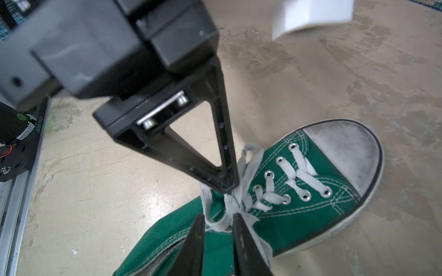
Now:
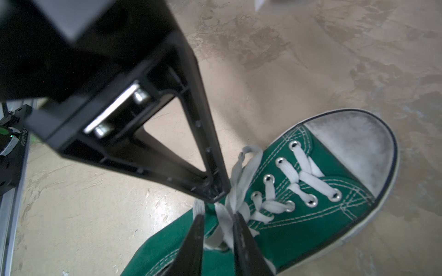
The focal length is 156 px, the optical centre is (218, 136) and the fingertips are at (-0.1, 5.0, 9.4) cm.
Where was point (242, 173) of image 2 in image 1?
[246, 168]
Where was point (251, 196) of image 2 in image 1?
[253, 188]
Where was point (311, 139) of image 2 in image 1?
[308, 142]
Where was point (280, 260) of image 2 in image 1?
[276, 245]
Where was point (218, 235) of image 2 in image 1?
[225, 221]
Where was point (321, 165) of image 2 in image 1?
[316, 165]
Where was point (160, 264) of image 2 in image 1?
[170, 241]
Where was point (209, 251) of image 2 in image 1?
[213, 233]
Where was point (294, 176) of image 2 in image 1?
[291, 173]
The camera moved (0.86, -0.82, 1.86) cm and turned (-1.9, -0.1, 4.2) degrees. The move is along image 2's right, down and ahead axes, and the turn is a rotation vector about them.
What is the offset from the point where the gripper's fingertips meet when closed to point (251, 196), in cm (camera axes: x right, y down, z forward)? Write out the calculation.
Same point in image 1: (253, 188)
Lens distortion: small
With the camera's turn undone = (253, 188) rotated by (1.9, 0.1, -4.2) degrees = (256, 180)
Parallax in y = 180 - 196 = -16 px
Pixels from centre = 180 - 136 = 44 px
Depth = (focal length * move down - pixels from centre * move ahead) / parallax = (156 * (-0.82) - 44 * 1.86) / (-16) = (-127.92 - 81.84) / (-16) = -209.76 / (-16) = 13.1 cm
Right of the camera: about 2.7 cm
Down from the camera: about 4.7 cm
From the fingertips = (right, down, depth) - fingertips = (2.7, 4.7, 13.1) - (-0.1, 5.0, 9.4) = (2.8, -0.3, 3.7) cm
If I closed now, would that point be between the fingertips? no
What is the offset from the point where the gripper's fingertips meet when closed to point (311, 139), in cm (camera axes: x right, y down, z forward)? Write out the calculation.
Same point in image 1: (308, 142)
Lens distortion: small
With the camera's turn undone = (308, 142) rotated by (1.9, 0.1, -4.2) degrees = (308, 130)
Parallax in y = 130 - 139 = -9 px, too small to triangulate
Depth: about 13.1 cm
Right of the camera = (x - centre x) * depth / focal length = (311 - 218) * 13.1 / 156 = 7.8 cm
Down from the camera = (y - centre y) * depth / focal length = (139 - 136) * 13.1 / 156 = 0.3 cm
From the fingertips = (right, down, depth) - fingertips = (7.8, 0.3, 13.1) - (-0.1, 5.0, 9.4) = (7.9, -4.7, 3.7) cm
If I closed now, would that point be between the fingertips? no
